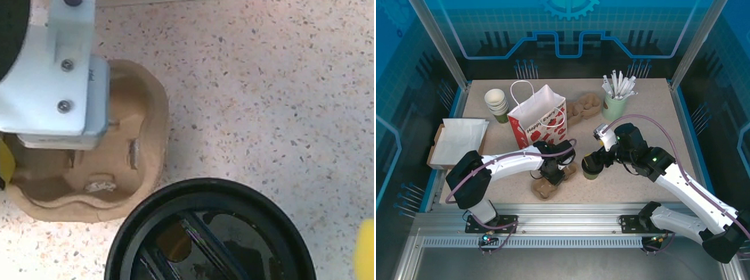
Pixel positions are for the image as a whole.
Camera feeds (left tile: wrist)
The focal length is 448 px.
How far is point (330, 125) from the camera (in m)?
0.314
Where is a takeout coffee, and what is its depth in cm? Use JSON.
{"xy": [210, 265], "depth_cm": 18.1}
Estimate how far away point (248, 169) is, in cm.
30.9
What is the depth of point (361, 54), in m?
0.331
